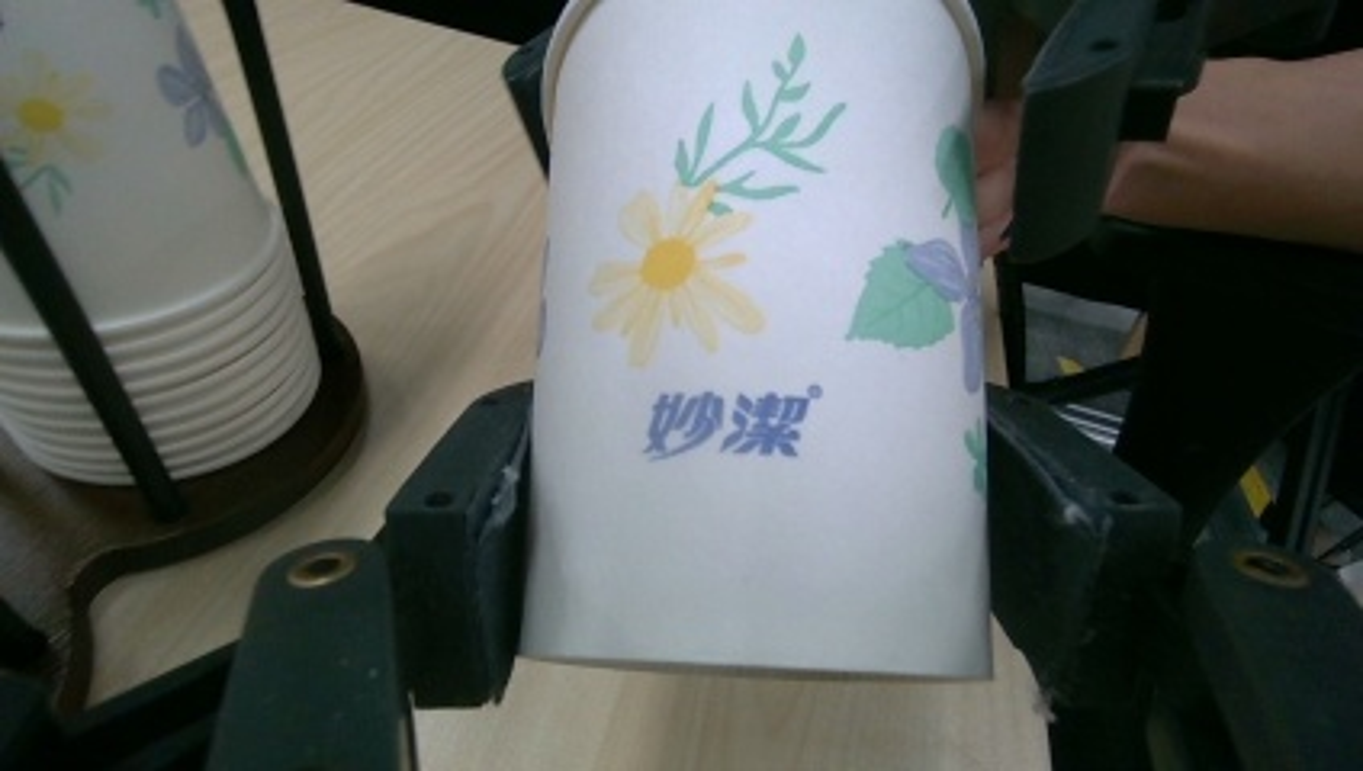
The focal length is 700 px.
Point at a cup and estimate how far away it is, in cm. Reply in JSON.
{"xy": [760, 441], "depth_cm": 5.8}
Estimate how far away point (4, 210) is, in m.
0.114
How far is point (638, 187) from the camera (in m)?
0.068
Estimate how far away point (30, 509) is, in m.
0.168
